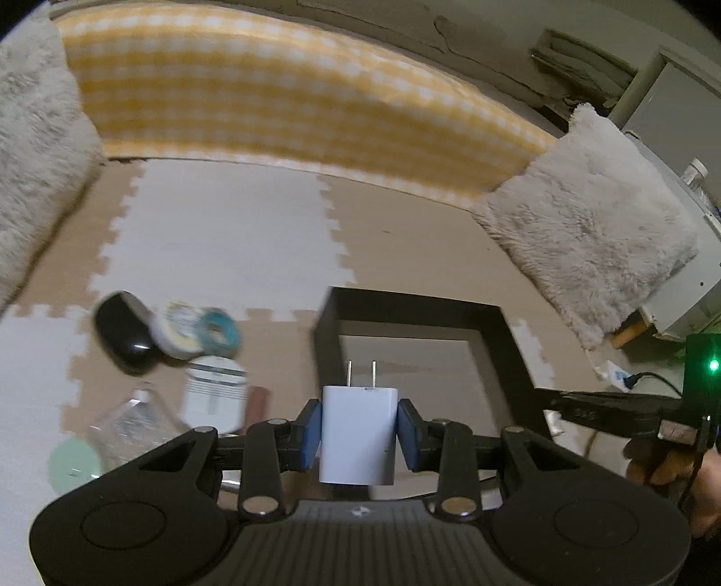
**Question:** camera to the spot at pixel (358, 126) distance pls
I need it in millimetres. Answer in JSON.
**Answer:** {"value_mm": 442}

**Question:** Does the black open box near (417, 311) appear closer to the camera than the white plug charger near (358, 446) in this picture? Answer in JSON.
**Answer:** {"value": false}

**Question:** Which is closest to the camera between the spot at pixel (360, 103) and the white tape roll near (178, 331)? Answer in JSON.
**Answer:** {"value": "white tape roll near (178, 331)"}

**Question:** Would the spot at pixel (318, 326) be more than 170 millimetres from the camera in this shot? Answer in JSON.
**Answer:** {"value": true}

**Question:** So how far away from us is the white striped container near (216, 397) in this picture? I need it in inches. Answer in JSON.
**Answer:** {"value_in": 9.6}

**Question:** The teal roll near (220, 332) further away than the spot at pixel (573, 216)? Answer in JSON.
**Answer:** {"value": false}

